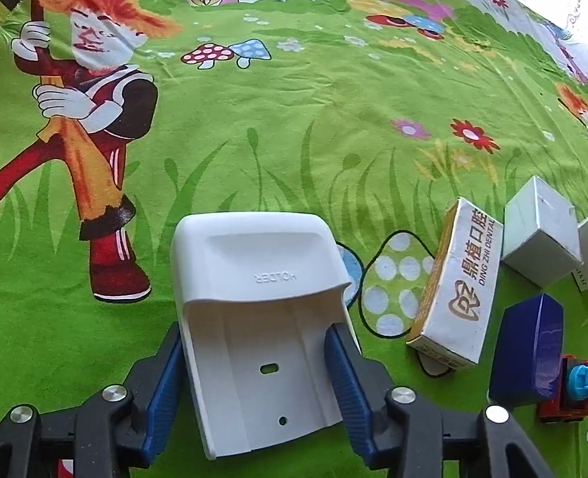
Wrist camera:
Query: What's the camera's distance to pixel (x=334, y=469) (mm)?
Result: 106mm
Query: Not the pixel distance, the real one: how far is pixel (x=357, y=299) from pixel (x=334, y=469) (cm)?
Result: 7.2cm
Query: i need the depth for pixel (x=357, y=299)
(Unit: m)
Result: 0.139m
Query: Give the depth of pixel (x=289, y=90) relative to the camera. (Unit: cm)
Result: 19.9cm
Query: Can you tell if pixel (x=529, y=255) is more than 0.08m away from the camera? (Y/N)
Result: Y
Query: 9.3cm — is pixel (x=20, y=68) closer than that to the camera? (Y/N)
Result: N
